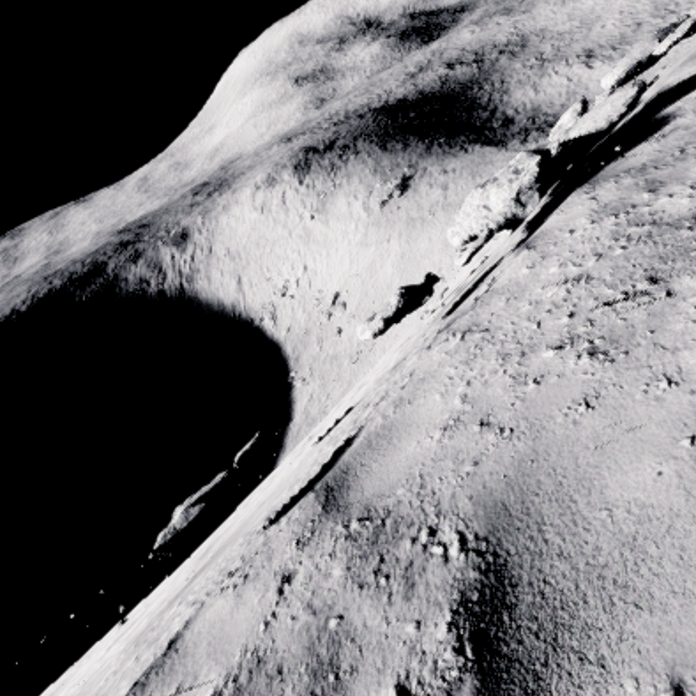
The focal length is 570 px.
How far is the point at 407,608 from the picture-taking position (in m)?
2.25

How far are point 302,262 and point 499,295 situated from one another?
61.2m

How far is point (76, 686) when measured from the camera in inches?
240

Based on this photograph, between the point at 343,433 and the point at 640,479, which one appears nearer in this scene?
the point at 640,479

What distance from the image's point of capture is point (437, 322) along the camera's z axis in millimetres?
6823

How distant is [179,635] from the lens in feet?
10.7

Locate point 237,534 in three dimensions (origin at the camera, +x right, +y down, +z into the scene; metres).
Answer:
(-0.99, 1.71, 5.72)

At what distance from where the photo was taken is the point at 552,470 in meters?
2.32

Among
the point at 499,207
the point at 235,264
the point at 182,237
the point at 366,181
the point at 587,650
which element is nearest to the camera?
the point at 587,650

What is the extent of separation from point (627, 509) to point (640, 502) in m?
0.05

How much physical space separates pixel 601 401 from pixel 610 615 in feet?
3.40

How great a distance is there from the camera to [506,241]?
8820 mm

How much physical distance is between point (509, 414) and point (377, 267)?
52573 mm

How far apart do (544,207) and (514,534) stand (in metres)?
6.26

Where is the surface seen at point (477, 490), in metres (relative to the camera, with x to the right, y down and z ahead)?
(0.59, 0.62, 2.54)

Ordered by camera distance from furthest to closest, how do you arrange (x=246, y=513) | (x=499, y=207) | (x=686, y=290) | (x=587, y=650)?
(x=246, y=513) → (x=499, y=207) → (x=686, y=290) → (x=587, y=650)

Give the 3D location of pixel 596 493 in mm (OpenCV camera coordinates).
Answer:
(929, 536, 2067)

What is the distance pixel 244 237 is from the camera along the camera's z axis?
71850 mm

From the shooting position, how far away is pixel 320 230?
212ft

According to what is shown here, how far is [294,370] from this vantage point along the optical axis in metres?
55.9

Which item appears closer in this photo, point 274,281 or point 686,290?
point 686,290

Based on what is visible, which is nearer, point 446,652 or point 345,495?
point 446,652

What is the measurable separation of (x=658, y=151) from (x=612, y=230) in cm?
164
